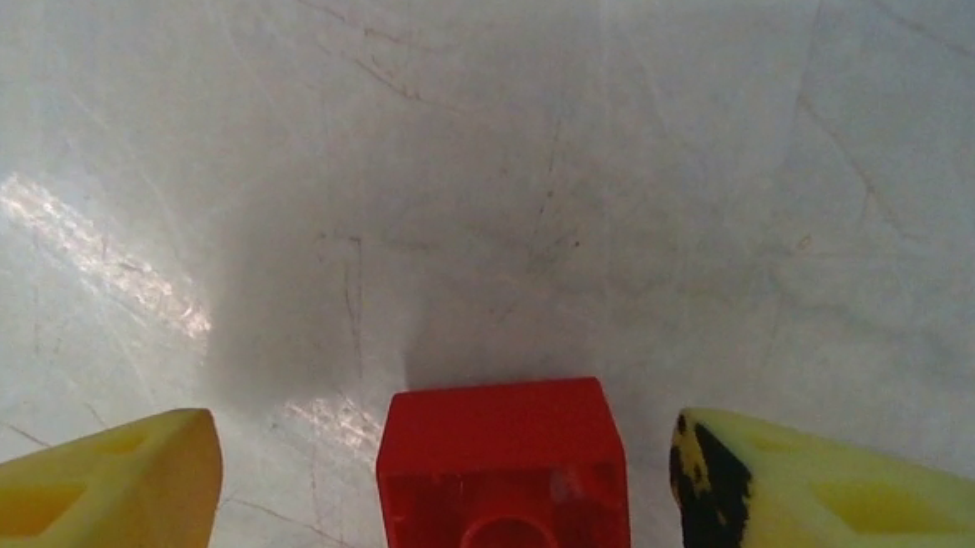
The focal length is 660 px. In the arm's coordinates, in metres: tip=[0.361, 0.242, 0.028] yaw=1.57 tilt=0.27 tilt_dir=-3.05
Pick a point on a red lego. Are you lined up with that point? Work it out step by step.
Red lego: pixel (503, 478)
Going straight down, the gripper lands at: (445, 444)
Error right in the image ≈ 0.008 m
Error up in the image ≈ 0.001 m
Image right, in the arm's axes = (cos(yaw), sin(yaw)) = (cos(1.57), sin(1.57)) = (0.001, 1.000)
Image up, in the arm's axes = (-sin(yaw), cos(yaw)) = (-1.000, 0.001)
Move = error right * image right + error up * image up = 0.008 * (0.001, 1.000) + 0.001 * (-1.000, 0.001) = (-0.001, 0.008) m
Target = tip + move = (0.361, 0.242) + (-0.001, 0.008) = (0.360, 0.250) m
Distance to move = sqrt((-0.001)^2 + 0.008^2) = 0.008 m
Lined up (within 0.02 m)? 0.008 < 0.02, so yes
